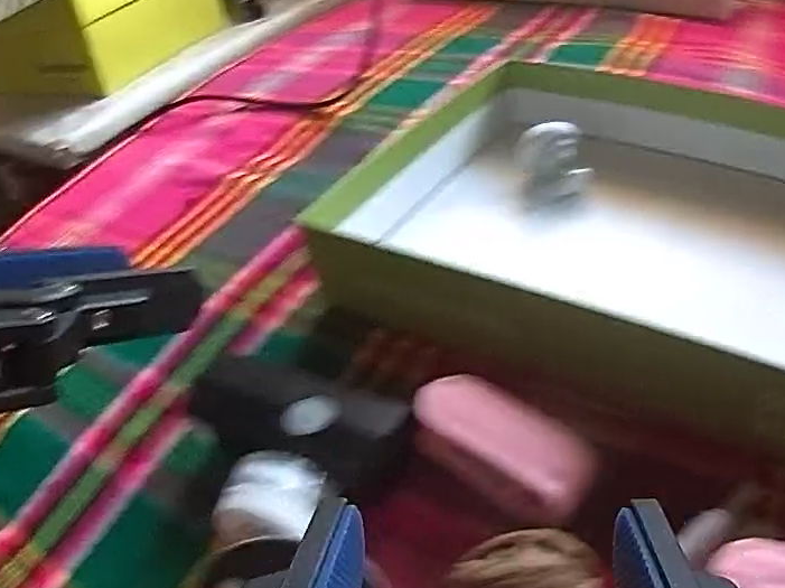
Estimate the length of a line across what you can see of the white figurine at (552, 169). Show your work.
Real span ≈ 3.2 cm
Edge pixels: (539, 124), (562, 199)
Span in the image = √((562 − 539)² + (199 − 124)²) = 78 px
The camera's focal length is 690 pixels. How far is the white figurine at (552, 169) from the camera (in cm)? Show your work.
Distance from the camera = focal length × real span ÷ span in the image = 690 × 3.2 ÷ 78 = 28.3 cm
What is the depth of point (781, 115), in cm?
25.2
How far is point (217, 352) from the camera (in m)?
0.236
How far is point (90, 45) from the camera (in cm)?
42.9
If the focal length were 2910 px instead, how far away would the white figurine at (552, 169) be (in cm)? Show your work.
Distance from the camera = focal length × real span ÷ span in the image = 2910 × 3.2 ÷ 78 = 119.4 cm
